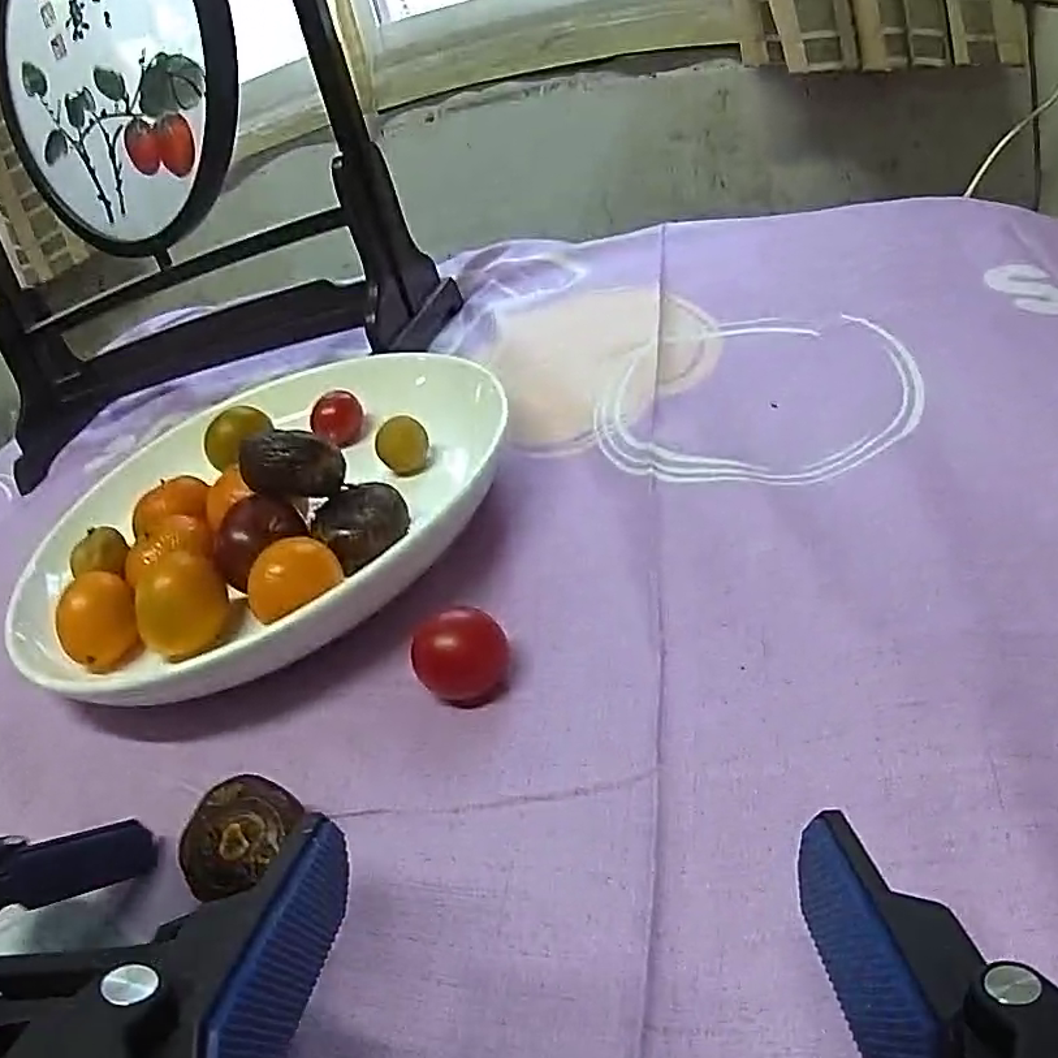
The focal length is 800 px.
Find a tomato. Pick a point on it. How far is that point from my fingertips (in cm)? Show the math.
Where the fingertips would meet: pixel (582, 840), depth ≈ 12.9 cm
Tomato: pixel (458, 653), depth ≈ 24.3 cm
Ahead = object depth - fingertip depth = 24.3 - 12.9 = 11.4 cm
Right of the fingertips ≈ -3.7 cm
Down from the fingertips ≈ -2.6 cm
Distance = √(ahead² + right² + down²) = √(11.4² + (-3.7)² + (-2.6)²) = 12.3 cm
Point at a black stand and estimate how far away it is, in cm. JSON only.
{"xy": [117, 70], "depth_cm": 36.3}
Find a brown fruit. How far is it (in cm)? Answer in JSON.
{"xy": [241, 838], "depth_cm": 20.2}
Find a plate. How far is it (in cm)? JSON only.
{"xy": [456, 409], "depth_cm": 37.1}
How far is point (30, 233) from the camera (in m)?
0.945
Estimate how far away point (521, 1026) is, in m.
0.168
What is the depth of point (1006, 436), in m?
0.276
